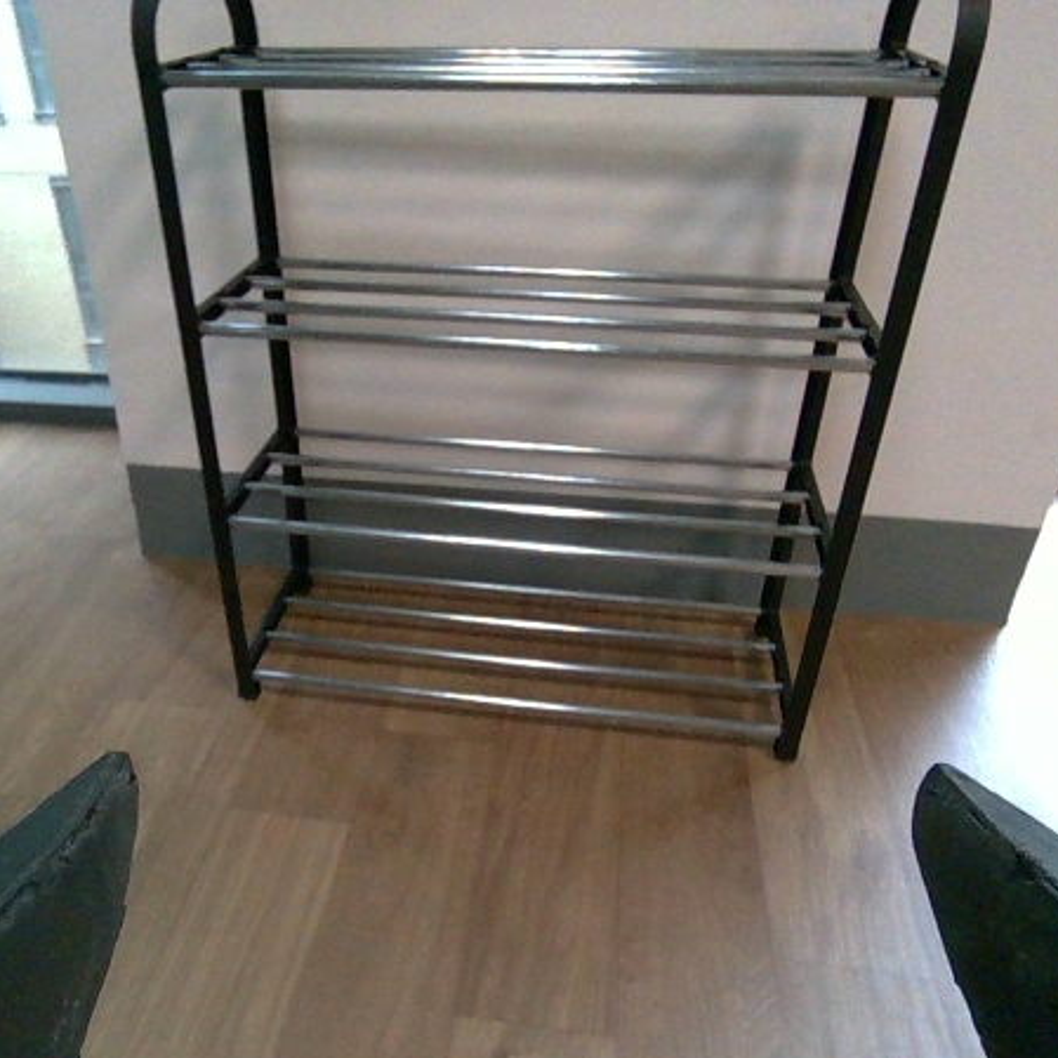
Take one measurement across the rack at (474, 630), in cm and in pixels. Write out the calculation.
True size: about 48.3 cm
Opposite edges: (189, 380), (896, 380)
Size in pixels = 896 - 189 = 707 px
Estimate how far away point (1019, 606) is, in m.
1.00
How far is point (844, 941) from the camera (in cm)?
65.5
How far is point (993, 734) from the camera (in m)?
0.83
